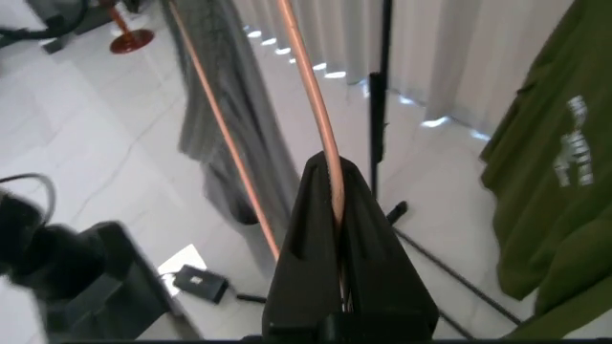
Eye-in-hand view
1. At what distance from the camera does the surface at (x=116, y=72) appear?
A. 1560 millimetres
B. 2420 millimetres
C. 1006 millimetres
B
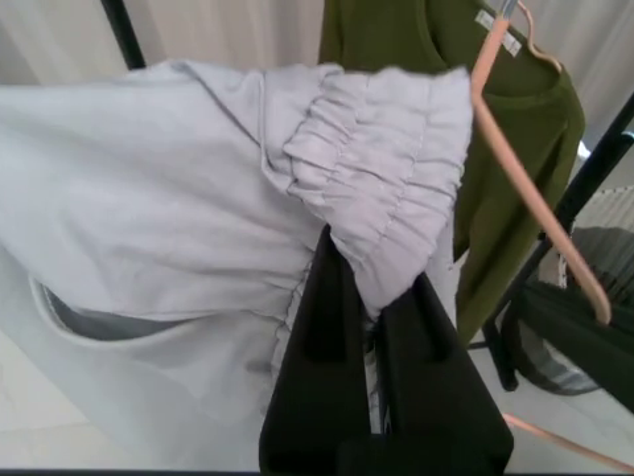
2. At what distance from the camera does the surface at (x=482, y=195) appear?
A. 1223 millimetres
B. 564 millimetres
B
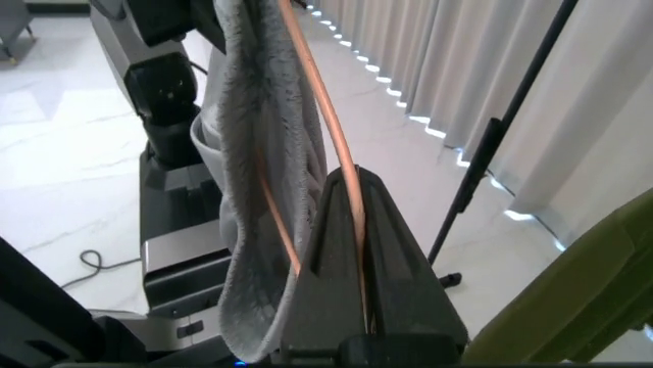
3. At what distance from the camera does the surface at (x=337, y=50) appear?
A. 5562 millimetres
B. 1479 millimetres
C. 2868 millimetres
C
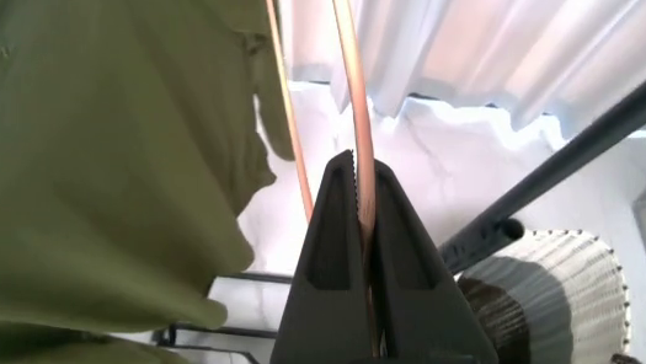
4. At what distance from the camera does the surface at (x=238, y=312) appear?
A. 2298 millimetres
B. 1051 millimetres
B
